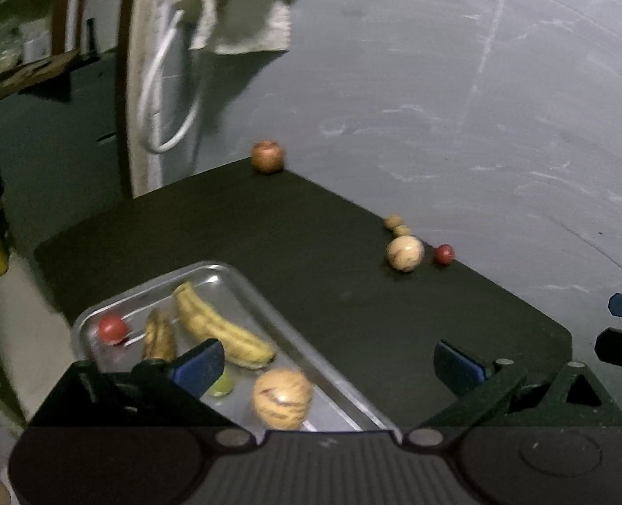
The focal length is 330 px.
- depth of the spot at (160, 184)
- The range from the camera to the spot at (160, 184) is 79.0 centimetres.
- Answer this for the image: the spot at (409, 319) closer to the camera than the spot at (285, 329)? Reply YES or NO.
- NO
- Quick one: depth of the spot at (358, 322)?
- The distance between the camera and the spot at (358, 322) comes out to 36.6 centimetres.
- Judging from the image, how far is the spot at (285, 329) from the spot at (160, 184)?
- The distance separating the spot at (285, 329) and the spot at (160, 184) is roughly 64.9 centimetres.
